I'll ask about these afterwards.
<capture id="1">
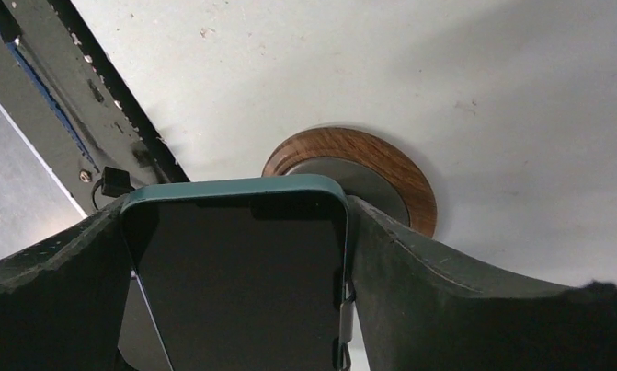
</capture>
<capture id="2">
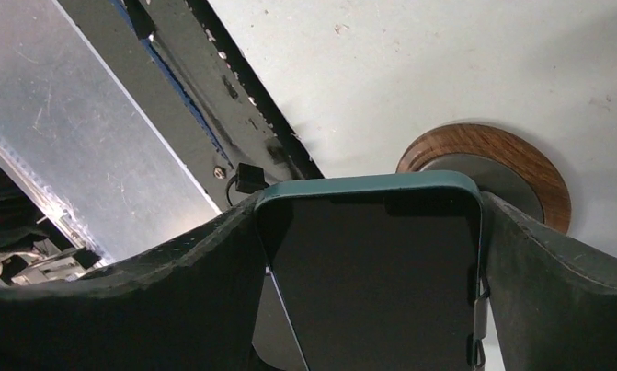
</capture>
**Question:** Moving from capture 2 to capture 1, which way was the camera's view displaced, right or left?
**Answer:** right

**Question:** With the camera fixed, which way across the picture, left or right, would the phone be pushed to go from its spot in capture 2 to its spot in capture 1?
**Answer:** left

